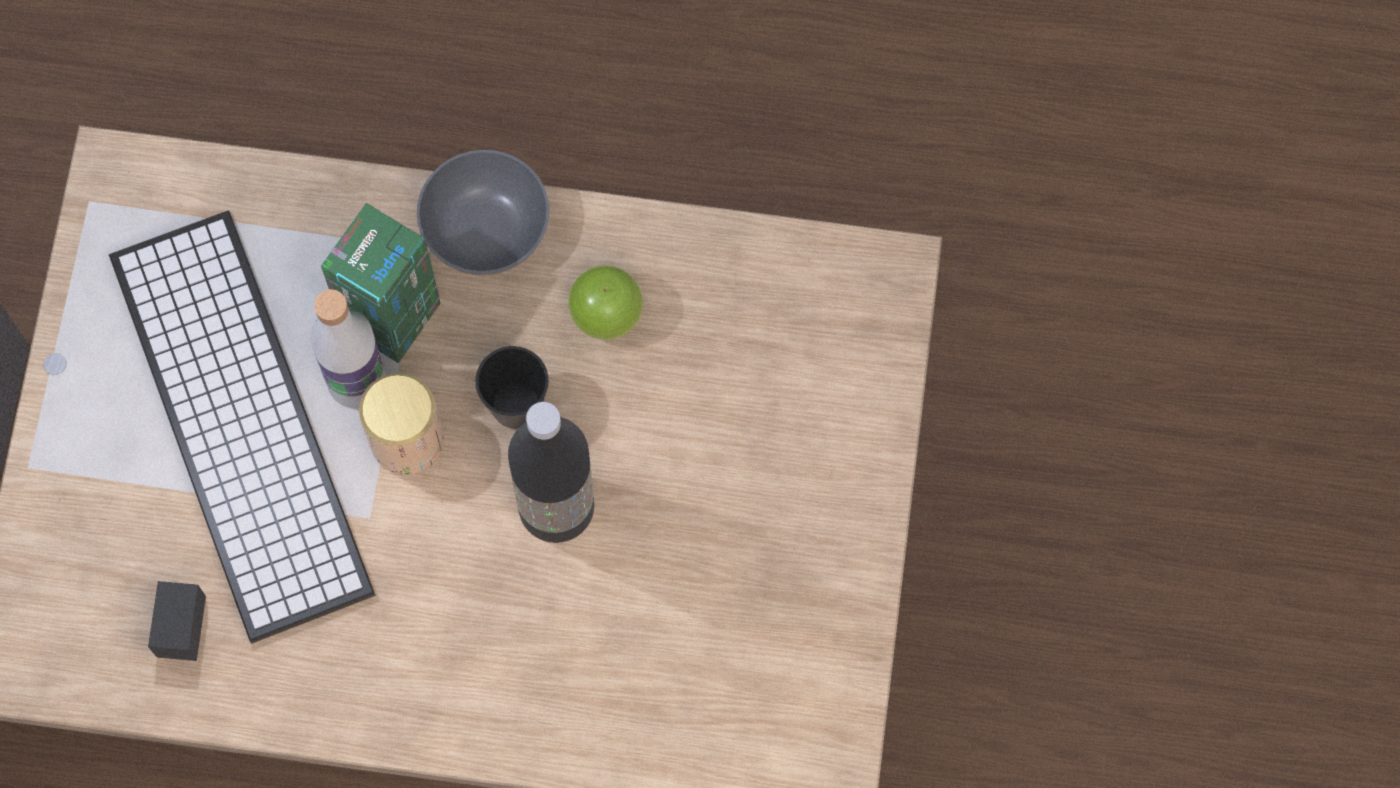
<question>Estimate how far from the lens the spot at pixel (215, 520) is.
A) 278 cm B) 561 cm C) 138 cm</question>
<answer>A) 278 cm</answer>
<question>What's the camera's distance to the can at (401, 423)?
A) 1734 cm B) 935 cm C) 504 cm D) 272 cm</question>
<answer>D) 272 cm</answer>
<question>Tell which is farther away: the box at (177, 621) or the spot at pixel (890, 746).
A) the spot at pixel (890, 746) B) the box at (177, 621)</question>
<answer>A) the spot at pixel (890, 746)</answer>
